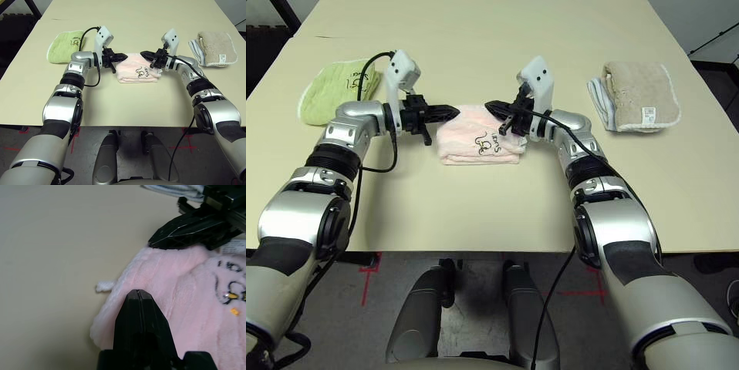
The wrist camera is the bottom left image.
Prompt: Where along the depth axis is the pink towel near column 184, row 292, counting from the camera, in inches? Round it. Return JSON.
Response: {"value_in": 5}

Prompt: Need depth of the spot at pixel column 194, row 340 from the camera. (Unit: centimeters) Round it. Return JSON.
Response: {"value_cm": 11}

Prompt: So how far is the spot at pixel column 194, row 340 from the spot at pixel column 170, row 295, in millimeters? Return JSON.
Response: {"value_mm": 38}

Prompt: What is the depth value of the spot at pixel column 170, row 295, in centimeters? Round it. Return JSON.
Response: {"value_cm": 13}

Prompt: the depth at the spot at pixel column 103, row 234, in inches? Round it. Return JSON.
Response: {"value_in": 9}

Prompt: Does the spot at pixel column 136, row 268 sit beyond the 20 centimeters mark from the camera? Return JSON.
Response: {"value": false}

